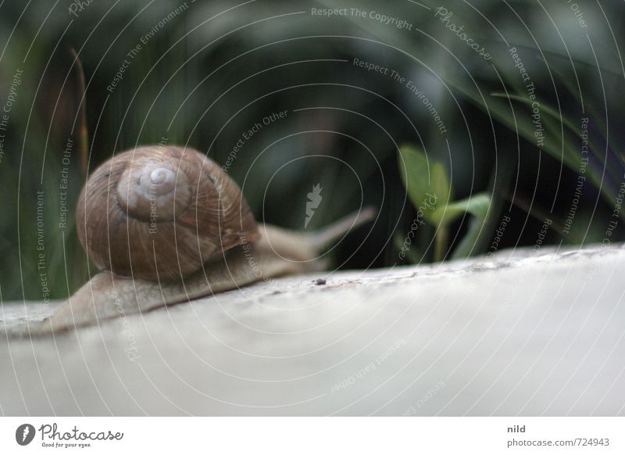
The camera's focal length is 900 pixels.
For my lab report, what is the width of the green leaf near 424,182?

Approximately 1.0 cm

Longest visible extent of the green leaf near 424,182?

Approximately 1.9 cm

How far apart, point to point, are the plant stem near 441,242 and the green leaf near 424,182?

Approximately 1.5 cm

